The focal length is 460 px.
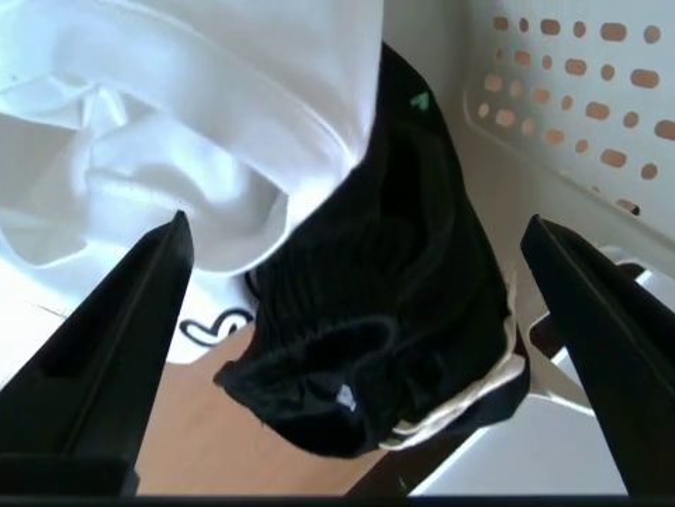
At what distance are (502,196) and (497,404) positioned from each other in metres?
0.256

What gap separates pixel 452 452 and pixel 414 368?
0.699 m

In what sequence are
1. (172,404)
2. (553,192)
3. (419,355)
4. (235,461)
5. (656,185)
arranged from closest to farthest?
1. (419,355)
2. (656,185)
3. (553,192)
4. (172,404)
5. (235,461)

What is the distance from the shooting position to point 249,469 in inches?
32.96

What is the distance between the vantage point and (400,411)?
0.285 metres

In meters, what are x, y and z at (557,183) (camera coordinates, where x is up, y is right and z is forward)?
(0.070, 0.223, 0.468)

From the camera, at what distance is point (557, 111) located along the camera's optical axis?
1.590ft

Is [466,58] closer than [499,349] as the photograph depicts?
No

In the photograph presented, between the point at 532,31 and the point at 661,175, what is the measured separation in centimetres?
21.3

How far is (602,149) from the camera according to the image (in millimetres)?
443

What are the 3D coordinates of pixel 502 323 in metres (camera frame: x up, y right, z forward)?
(-0.047, 0.110, 0.308)

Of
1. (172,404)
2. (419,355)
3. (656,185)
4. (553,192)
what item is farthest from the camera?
(172,404)

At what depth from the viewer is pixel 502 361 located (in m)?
0.299

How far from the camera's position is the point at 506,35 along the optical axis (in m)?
0.527

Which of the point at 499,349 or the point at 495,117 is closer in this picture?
the point at 499,349

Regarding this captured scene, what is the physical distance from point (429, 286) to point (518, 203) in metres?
0.254

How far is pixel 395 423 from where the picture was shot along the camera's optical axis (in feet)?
0.933

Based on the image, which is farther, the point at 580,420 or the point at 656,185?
the point at 580,420

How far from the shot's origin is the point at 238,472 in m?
0.832

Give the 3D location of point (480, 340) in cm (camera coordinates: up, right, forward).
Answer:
(-5.6, 9.2, 29.7)

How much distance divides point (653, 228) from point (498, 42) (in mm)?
278

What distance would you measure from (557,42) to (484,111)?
10.1 centimetres

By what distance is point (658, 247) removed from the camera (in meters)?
0.389
